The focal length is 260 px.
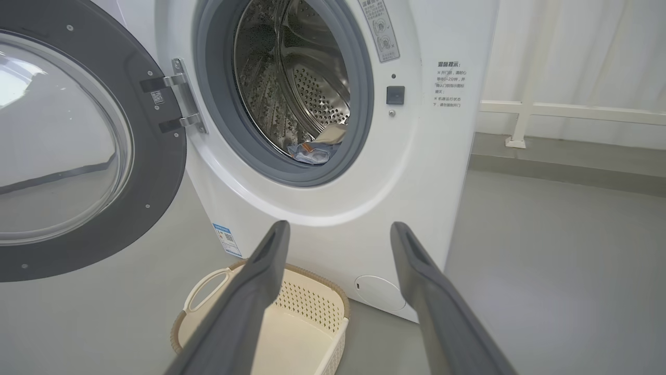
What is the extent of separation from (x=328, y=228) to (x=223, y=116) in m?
0.29

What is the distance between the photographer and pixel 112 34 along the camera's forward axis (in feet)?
1.20

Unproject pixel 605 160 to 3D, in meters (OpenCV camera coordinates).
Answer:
(0.932, -0.095, 0.831)

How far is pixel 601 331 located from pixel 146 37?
995mm

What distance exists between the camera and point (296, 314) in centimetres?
54.2

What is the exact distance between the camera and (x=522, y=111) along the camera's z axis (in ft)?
2.93

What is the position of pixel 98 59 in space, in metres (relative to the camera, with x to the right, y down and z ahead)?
(-0.351, -0.193, 0.363)

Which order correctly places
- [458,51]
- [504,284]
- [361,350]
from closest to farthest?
[458,51] → [361,350] → [504,284]

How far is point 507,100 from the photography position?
920 mm

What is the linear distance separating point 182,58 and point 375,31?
1.162ft

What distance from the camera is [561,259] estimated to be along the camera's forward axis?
0.62m

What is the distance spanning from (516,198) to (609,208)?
256mm

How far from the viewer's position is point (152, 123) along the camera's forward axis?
0.44 metres

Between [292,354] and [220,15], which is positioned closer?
[220,15]

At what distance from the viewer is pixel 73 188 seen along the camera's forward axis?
0.39m

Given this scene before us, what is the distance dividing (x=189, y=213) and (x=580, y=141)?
59.78 inches

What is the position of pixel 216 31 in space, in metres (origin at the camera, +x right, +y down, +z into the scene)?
(-0.187, -0.252, 0.403)

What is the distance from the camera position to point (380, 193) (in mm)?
391

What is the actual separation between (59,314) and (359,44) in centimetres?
95.0

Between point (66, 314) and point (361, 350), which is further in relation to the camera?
point (66, 314)

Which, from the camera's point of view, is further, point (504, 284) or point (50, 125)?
point (504, 284)

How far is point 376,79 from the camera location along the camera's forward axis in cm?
31.6

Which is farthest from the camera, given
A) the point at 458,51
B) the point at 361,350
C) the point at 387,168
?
the point at 361,350
